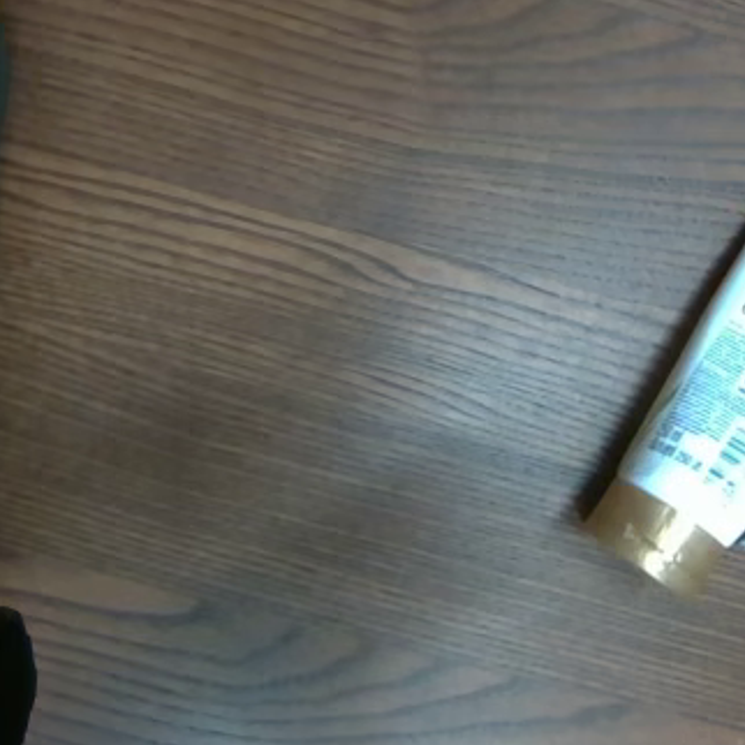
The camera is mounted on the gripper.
Q: Is the left half of the image free of the gold cap at <655, 537>?
A: yes
Q: In a right-to-left scan of the image, is the gold cap at <655, 537> met before or after the midpoint?
A: before
